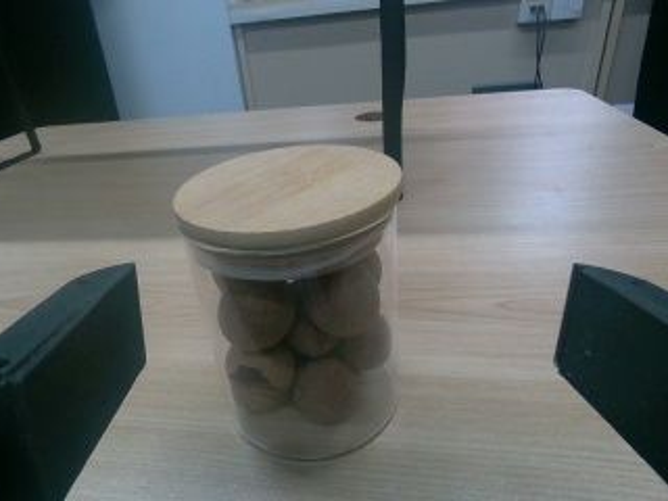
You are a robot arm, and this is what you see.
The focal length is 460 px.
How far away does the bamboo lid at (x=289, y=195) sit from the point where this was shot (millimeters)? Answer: 130mm, roughly.
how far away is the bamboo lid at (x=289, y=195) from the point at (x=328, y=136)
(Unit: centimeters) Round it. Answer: Roughly 38cm.
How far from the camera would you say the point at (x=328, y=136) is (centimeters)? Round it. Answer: It's roughly 49cm from the lens.
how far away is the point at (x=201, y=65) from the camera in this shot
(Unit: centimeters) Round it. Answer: 163cm.
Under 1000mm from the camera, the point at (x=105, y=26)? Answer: No
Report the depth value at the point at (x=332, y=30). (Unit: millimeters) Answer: Estimated at 1524mm.
